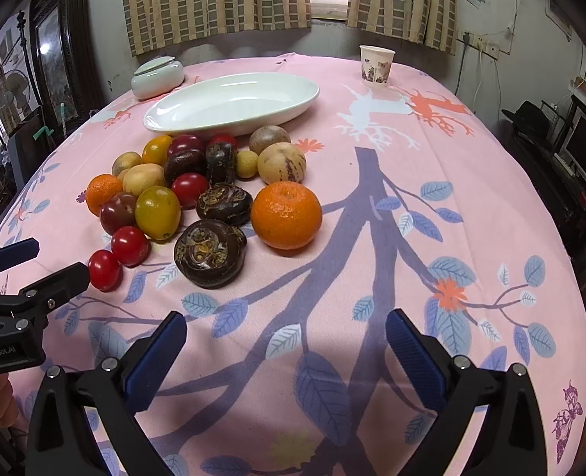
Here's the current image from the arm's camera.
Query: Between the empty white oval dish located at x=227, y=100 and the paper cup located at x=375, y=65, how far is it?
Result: 0.289 m.
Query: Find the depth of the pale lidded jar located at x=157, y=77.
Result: 0.391 m.
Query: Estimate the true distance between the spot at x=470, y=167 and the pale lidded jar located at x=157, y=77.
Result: 0.613 m.
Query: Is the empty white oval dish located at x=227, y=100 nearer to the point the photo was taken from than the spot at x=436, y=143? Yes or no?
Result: No.
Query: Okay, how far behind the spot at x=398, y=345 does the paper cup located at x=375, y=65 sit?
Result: 0.262 m.
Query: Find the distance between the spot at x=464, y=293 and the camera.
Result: 0.137 m.
